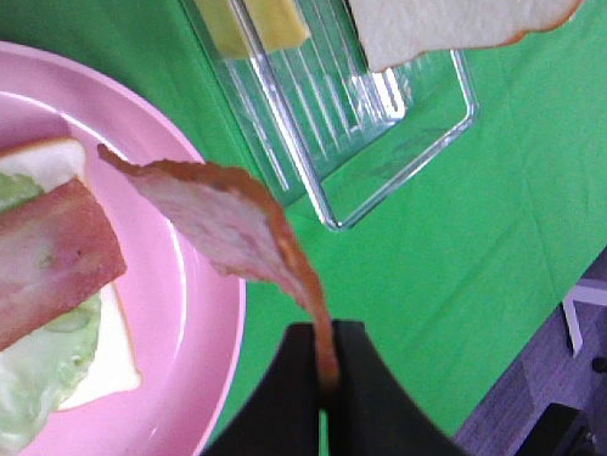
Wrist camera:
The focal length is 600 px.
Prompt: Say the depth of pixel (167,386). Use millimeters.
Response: 279

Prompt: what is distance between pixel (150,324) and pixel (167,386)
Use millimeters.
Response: 30

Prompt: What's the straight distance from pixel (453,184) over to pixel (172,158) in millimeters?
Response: 233

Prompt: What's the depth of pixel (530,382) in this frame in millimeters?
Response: 1918

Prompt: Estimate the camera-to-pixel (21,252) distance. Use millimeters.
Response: 211

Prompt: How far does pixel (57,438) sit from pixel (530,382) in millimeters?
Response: 1898

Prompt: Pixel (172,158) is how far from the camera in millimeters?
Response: 255

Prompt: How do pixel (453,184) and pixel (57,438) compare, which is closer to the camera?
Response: pixel (57,438)

